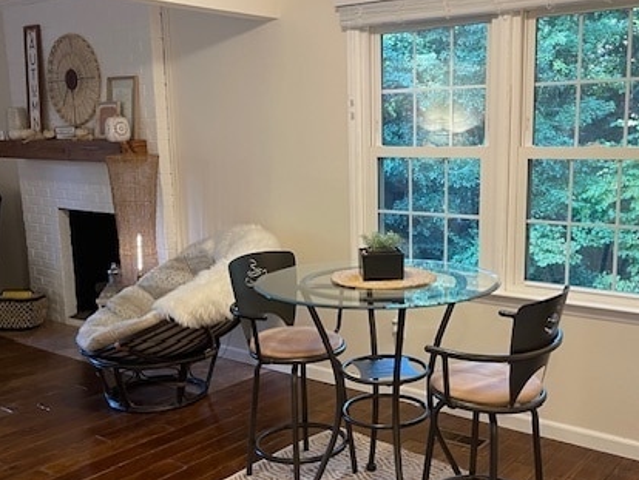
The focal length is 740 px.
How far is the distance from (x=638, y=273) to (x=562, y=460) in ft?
2.86

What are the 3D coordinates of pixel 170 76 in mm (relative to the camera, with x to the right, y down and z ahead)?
(-941, -1036, 4837)

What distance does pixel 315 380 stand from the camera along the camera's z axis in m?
4.29

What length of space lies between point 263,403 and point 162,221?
160cm

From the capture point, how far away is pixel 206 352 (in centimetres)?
390

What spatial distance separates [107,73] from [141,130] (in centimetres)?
51

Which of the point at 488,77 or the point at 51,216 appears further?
the point at 51,216

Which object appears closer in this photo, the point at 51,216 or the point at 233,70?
the point at 233,70

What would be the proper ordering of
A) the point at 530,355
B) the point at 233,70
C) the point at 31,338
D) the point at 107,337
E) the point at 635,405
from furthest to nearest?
1. the point at 31,338
2. the point at 233,70
3. the point at 107,337
4. the point at 635,405
5. the point at 530,355

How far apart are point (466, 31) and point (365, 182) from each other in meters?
0.93

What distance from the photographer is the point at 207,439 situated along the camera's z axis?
137 inches

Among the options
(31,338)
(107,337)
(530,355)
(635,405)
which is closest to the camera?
(530,355)

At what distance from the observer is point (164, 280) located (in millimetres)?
4398

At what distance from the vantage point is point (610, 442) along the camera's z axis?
125 inches

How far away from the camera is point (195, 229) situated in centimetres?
489

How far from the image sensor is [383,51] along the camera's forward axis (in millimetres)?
3862

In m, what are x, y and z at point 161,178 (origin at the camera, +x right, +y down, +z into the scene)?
(-1.02, -0.40, 4.91)

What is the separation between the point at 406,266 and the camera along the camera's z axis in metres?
3.13

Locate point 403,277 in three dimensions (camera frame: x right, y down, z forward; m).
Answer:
(0.32, 0.14, 2.80)

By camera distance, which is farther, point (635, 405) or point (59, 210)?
point (59, 210)

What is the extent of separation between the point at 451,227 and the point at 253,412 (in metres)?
1.38

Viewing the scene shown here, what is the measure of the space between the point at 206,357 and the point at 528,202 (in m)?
1.82

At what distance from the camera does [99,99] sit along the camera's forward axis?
5.22 m
